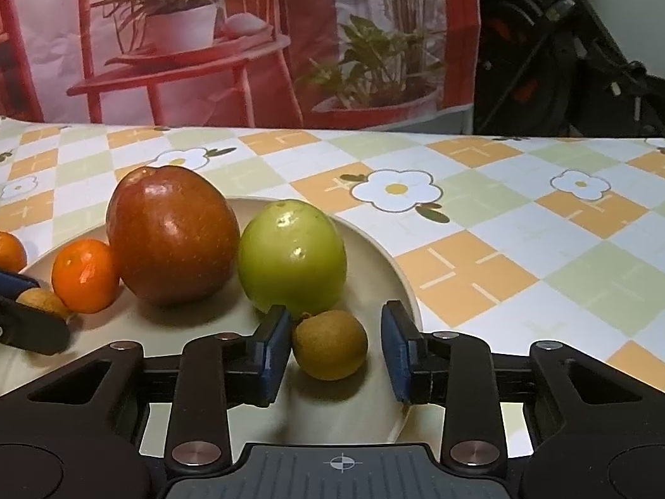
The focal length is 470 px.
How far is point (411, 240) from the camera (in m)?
0.246
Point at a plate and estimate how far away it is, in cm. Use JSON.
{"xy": [349, 411], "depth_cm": 15.1}
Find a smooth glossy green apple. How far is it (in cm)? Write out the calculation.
Location: (293, 259)
Endpoints: (292, 200), (292, 315)
Apparent size = 315 - 200 = 115 px
Actual size ~ 4.6 cm
Depth = focal length * actual size / apparent size = 470 * 4.6 / 115 = 18.8 cm
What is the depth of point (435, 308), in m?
0.201
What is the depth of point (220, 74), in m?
0.917
